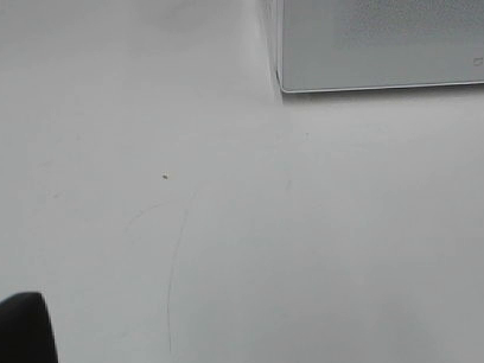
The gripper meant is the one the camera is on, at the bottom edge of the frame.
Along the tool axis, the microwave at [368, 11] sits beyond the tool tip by 39 cm.
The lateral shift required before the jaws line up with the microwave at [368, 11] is 7 cm to the right.
